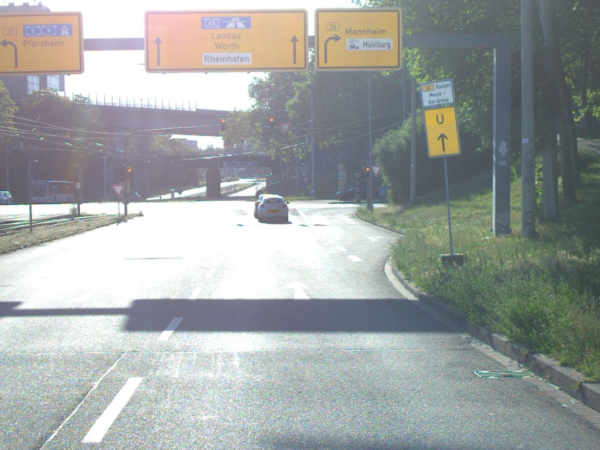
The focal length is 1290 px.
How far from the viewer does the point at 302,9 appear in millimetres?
35719

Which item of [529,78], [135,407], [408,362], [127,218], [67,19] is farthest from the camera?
[127,218]

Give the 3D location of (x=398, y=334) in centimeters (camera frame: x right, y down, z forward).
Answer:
(112, 125, 1481)

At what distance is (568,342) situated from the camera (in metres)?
11.6

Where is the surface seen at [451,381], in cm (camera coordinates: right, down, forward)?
(130, 133, 1107)

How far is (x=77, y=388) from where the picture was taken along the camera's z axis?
10.5m

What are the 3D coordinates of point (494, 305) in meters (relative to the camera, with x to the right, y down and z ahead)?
(2.23, 0.91, 14.78)

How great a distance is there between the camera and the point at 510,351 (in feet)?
42.7

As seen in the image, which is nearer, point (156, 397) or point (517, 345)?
point (156, 397)

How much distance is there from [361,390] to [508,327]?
9.55ft

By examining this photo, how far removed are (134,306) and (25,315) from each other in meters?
1.86

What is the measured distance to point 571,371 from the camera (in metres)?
10.6

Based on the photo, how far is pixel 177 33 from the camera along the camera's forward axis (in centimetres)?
3570

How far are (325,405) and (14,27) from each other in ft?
91.7

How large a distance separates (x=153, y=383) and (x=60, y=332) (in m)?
4.64

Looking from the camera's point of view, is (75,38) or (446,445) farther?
(75,38)

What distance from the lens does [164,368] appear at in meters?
11.8

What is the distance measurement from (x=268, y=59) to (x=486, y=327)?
2211 centimetres

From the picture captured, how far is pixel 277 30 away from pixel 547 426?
27821mm

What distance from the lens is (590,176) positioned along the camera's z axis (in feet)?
190

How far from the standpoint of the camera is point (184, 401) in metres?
9.96

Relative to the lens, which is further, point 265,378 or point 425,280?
point 425,280

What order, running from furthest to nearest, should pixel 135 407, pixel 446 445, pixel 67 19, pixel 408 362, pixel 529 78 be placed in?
pixel 529 78, pixel 67 19, pixel 408 362, pixel 135 407, pixel 446 445
